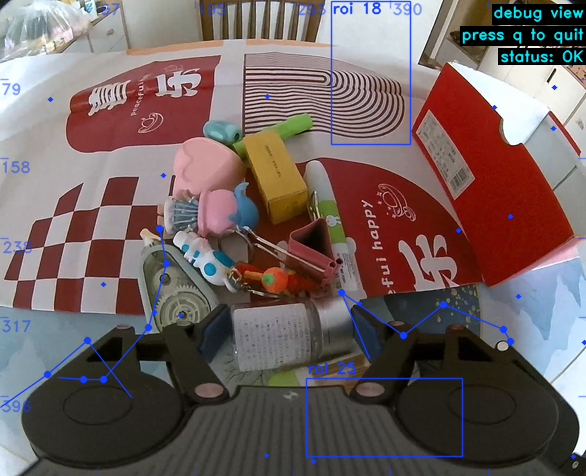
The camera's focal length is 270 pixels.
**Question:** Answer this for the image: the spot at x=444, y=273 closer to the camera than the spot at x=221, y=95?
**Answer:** Yes

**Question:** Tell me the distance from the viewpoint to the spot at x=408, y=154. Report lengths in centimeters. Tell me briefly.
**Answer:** 28 cm or so.

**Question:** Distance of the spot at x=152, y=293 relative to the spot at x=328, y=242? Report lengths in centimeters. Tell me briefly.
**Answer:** I get 12 cm.

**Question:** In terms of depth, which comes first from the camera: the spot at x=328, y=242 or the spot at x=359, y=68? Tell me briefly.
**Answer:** The spot at x=328, y=242 is closest.

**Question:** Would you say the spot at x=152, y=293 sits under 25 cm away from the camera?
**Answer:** Yes

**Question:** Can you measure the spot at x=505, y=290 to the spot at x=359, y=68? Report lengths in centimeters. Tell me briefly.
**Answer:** roughly 37 cm

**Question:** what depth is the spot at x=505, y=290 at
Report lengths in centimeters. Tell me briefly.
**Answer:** Estimated at 21 cm.

